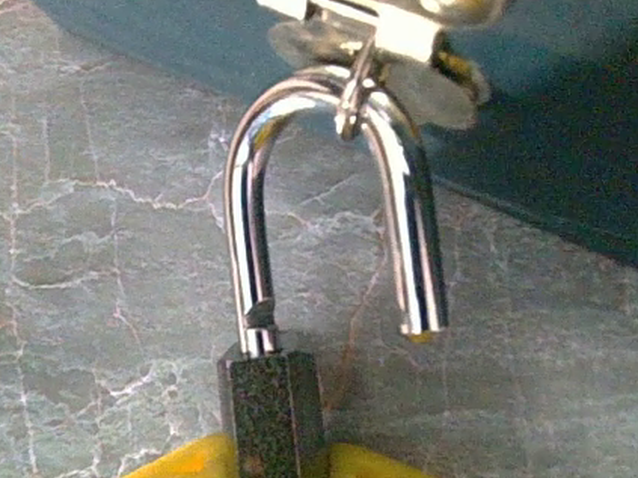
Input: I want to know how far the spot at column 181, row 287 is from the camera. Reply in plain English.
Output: Roughly 10.5 centimetres.
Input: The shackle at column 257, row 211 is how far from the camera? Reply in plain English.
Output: 6.8 centimetres or so.
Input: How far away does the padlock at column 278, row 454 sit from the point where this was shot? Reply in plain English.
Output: The depth is 7.0 centimetres.
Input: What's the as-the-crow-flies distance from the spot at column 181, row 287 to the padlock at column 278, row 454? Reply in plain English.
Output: Looks like 4.4 centimetres.
